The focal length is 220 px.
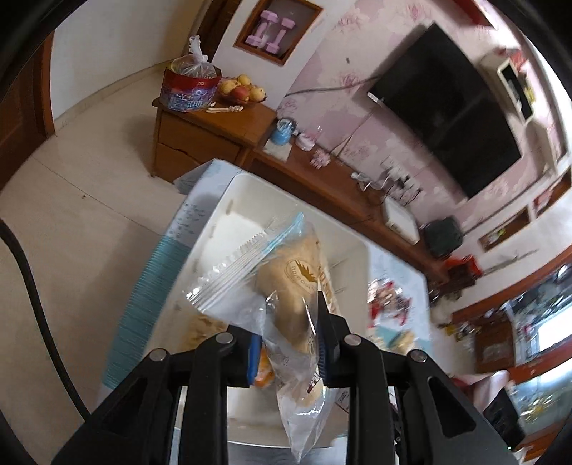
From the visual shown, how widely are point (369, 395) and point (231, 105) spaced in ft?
3.445

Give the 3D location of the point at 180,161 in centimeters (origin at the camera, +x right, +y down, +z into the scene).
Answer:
(-49.1, -38.4, 90.8)

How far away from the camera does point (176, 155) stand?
878 mm

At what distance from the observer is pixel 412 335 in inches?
15.80

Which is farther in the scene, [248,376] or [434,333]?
[434,333]

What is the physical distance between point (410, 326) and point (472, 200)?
4.913 ft

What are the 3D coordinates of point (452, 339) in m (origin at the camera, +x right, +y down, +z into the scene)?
(1.944, 1.123, 1.811)

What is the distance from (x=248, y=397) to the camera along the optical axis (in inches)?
9.07

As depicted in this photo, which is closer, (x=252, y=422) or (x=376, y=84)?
(x=252, y=422)

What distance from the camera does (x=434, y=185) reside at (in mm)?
1262

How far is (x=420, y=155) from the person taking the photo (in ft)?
3.708

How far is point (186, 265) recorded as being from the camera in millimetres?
197

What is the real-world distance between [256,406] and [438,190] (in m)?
1.665

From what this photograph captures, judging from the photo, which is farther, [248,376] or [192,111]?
[192,111]

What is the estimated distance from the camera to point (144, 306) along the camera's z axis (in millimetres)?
228

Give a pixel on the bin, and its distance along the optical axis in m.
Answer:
(358,258), 0.362 m

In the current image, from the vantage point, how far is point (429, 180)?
124.7 cm

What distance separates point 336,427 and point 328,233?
29.8 cm
